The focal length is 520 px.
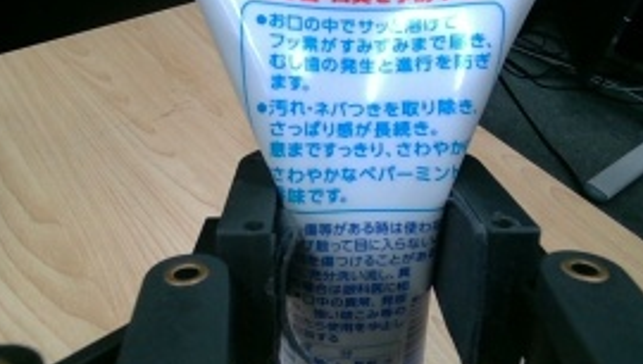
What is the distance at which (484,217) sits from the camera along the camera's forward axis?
0.256 feet

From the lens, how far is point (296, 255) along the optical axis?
0.088 metres

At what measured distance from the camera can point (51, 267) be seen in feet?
1.079

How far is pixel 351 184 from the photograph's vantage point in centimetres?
8.3

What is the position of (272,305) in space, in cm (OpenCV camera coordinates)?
(-0.7, 1.8, 7.7)

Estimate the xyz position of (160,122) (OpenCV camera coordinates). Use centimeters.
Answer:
(-13.5, -5.0, 43.1)

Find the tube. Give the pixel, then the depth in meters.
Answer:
(358,124), 0.080 meters

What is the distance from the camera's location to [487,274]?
0.076m

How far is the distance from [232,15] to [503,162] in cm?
41.3

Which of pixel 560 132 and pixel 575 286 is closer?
pixel 575 286

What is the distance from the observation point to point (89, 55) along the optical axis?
480 millimetres

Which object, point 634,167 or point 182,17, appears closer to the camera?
point 182,17

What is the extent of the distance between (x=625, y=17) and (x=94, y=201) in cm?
197.5

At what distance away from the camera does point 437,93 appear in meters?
0.079

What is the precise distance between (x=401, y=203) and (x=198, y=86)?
0.415 meters

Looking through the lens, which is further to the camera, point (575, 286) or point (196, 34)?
point (196, 34)

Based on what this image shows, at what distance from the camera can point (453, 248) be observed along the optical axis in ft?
0.280

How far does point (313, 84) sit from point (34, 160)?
37.6 cm
